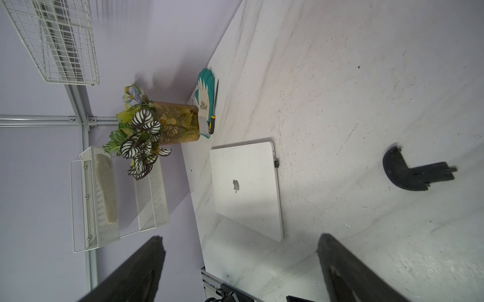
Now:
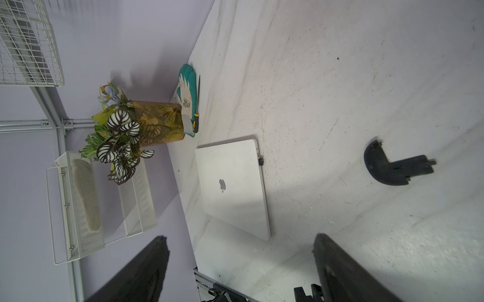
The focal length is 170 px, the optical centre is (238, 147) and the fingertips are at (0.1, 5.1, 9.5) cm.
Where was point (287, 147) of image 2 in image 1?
[303, 150]
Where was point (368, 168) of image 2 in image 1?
[387, 172]
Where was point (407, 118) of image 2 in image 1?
[427, 126]
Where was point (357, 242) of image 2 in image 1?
[373, 246]
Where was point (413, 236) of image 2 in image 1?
[431, 242]
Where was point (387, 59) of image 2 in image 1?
[408, 68]
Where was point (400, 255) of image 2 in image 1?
[418, 260]
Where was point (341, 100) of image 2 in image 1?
[361, 107]
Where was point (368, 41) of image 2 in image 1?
[390, 52]
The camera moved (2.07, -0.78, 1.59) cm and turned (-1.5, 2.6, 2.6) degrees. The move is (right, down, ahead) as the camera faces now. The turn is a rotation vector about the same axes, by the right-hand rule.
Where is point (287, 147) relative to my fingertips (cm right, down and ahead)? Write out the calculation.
Match in image 1: (303, 150)
Lens distortion: small
Without the rotation = (303, 150) rotated by (1.5, -2.6, -2.6) degrees = (294, 143)
Shift in x = 294 − 287 = 7 px, too small to triangulate
Depth ≈ 31.7 cm
Right of the camera = (x − centre x) × depth ÷ focal length = (287 − 238) × 31.7 ÷ 170 = 9.1 cm
Down from the camera = (y − centre y) × depth ÷ focal length = (147 − 147) × 31.7 ÷ 170 = 0.0 cm
From the fingertips = (right, down, depth) − fingertips = (9.1, 0.0, 31.7) − (0.1, 5.1, 9.5) = (9.0, -5.1, 22.2) cm
Would closing now pinch that exact spot? no
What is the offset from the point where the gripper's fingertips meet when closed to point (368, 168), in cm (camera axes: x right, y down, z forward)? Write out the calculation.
Match in image 1: (387, 172)
Lens distortion: small
Without the rotation = (387, 172) rotated by (1.5, -2.6, -2.6) degrees = (374, 160)
Shift in y = 160 − 168 = -8 px, too small to triangulate
Depth ≈ 21.9 cm
Right of the camera ≈ 16.8 cm
Down from the camera ≈ 2.5 cm
From the fingertips = (right, down, depth) − fingertips = (16.8, 2.5, 21.9) − (0.1, 5.1, 9.5) = (16.7, -2.6, 12.4) cm
Would closing now pinch that exact spot? no
